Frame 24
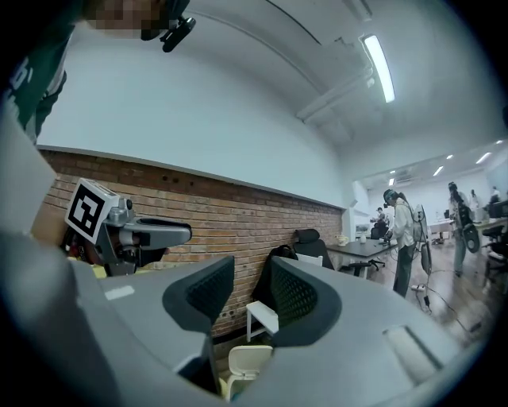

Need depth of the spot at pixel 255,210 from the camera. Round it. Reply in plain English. Roughly 109 centimeters from the viewpoint.
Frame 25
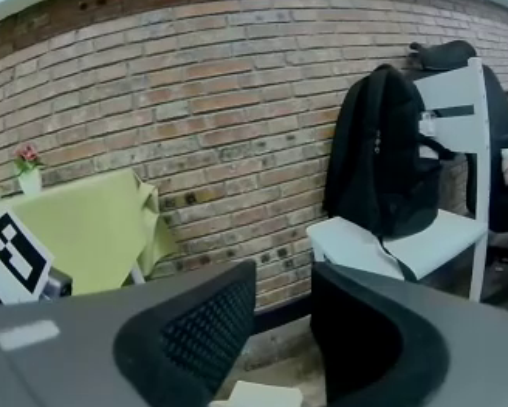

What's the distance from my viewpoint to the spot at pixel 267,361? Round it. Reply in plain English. The spot at pixel 267,361 sits about 81 centimeters away.
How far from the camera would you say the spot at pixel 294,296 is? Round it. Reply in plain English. It's roughly 96 centimeters from the lens.
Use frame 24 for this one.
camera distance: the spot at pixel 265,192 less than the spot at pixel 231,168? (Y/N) N
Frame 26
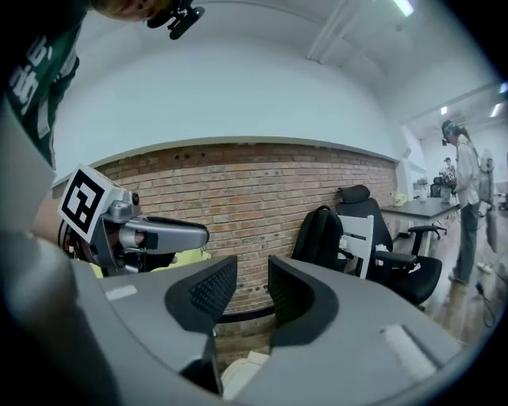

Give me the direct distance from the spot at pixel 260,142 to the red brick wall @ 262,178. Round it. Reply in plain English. Looks like 27 centimeters.
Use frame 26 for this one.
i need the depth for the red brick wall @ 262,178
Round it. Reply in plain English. That's 86 centimeters.
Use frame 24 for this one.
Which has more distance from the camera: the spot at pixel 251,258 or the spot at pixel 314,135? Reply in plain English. My answer is the spot at pixel 314,135.
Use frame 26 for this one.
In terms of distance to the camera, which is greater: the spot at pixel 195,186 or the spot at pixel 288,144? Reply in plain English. That would be the spot at pixel 288,144.
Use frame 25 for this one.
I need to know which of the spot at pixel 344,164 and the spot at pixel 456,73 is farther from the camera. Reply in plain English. It would be the spot at pixel 344,164.
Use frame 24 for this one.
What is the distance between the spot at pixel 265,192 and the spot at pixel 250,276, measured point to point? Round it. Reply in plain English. approx 80 centimeters
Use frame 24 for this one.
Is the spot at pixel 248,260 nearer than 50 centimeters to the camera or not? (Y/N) N
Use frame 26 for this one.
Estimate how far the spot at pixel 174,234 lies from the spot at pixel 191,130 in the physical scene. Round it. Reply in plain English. approx 77 centimeters
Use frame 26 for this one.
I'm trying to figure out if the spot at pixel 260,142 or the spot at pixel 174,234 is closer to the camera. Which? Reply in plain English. The spot at pixel 174,234 is nearer the lens.
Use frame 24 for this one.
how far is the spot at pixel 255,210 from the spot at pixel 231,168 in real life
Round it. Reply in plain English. About 44 centimeters apart.
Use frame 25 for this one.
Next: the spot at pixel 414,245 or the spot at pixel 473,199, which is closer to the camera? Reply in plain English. The spot at pixel 414,245 is the nearer one.
